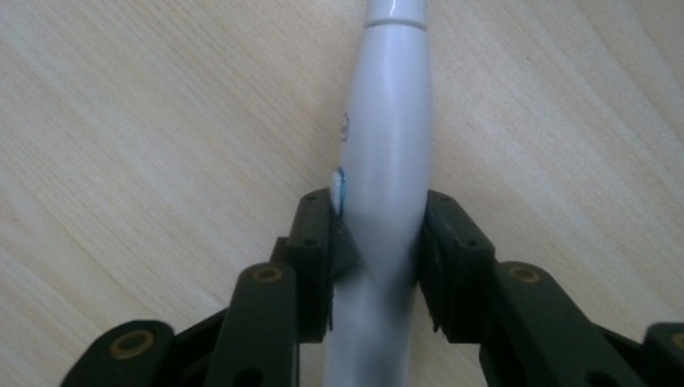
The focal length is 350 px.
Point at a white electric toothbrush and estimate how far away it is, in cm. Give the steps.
Pixel: (381, 178)
Edge pixels: (331, 190), (426, 196)
Apparent span = sqrt((426 - 331)^2 + (196 - 190)^2) = 95 px
True span: about 2.4 cm
Distance from the camera = focal length * true span / apparent span = 350 * 2.4 / 95 = 8.8 cm
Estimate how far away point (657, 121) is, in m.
0.104
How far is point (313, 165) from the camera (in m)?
0.115
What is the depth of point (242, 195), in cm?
11.9
